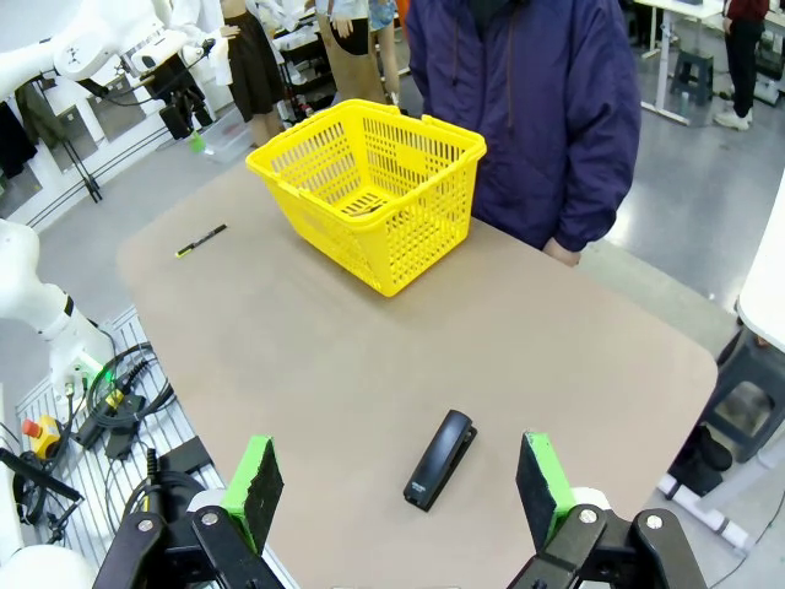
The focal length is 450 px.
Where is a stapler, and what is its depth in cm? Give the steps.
Pixel: (442, 459)
Endpoints: (413, 504), (466, 416)
Span in pixels = √((466 − 413)² + (504 − 416)²) = 103 px
Real span ≈ 11.5 cm
Depth = focal length × real span / span in pixels = 450 × 11.5 / 103 = 50.2 cm
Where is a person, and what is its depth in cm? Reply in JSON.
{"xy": [529, 109], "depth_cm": 61.7}
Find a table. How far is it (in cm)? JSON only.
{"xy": [367, 367], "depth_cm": 62.8}
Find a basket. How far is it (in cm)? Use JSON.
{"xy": [364, 192], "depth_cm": 90.1}
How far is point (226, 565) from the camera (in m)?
0.077
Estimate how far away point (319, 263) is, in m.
0.795
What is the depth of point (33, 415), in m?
0.869
